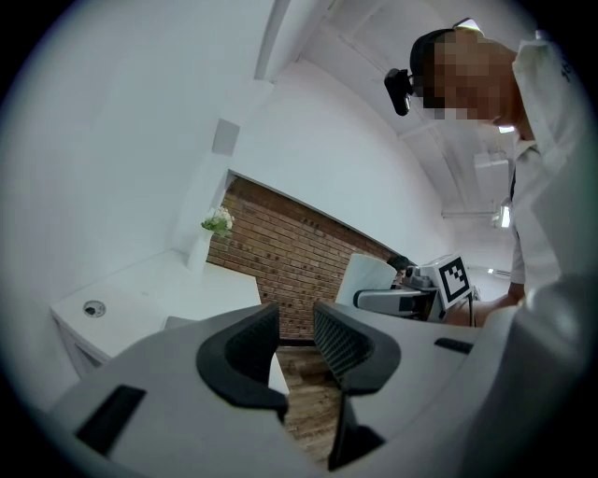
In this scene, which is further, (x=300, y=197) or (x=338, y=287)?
(x=338, y=287)

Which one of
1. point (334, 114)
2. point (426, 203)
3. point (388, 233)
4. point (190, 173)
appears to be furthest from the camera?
point (426, 203)

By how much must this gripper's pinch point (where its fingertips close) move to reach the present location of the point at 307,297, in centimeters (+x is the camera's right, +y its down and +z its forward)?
(9.3, 52.9, 122.5)

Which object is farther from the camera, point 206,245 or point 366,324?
point 206,245

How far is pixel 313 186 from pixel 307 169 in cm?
14.4

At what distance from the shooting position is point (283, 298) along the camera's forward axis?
1247 millimetres

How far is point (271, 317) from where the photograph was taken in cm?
10.1

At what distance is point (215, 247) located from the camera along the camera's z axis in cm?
101.4

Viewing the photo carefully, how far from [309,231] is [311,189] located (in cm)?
38.6

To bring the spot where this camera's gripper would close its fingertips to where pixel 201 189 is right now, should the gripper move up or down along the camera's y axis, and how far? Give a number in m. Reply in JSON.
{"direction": "up", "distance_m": 0.371}

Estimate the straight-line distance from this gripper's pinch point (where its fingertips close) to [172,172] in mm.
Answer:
772

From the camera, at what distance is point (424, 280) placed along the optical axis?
0.158 metres

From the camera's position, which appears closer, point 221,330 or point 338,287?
point 221,330

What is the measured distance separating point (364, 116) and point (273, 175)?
1.392m

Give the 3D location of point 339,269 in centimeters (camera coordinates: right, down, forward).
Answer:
(44.4, 32.4, 144.1)

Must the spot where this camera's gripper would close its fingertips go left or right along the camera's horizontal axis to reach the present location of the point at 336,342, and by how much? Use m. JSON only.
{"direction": "right", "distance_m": 0.019}

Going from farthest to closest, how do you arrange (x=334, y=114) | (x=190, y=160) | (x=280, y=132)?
(x=334, y=114) > (x=280, y=132) > (x=190, y=160)

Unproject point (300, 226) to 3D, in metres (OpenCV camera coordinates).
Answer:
(0.024, -0.111, 1.242)

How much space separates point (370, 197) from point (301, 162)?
31.36 inches

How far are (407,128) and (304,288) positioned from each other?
2.446m

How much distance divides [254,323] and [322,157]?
128.9cm

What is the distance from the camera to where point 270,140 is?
0.932m

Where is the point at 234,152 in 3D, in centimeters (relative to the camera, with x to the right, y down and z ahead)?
(-44.8, -60.9, 85.4)

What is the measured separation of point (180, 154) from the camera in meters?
0.479

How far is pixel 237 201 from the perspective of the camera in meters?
1.040

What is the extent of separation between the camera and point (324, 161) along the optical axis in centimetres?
111.0

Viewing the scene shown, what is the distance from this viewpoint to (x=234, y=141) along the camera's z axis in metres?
0.733
